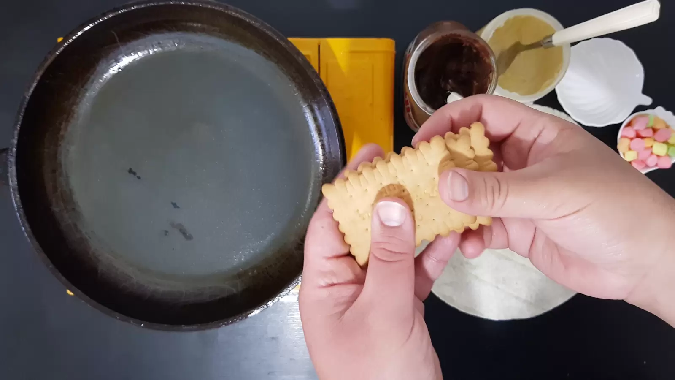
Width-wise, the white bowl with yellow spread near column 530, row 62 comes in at 6.6 centimetres.
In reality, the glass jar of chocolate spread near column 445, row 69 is 7.1 centimetres wide.
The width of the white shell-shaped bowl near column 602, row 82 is 7.0 centimetres.
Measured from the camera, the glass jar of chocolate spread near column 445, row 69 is 38.6 centimetres away.
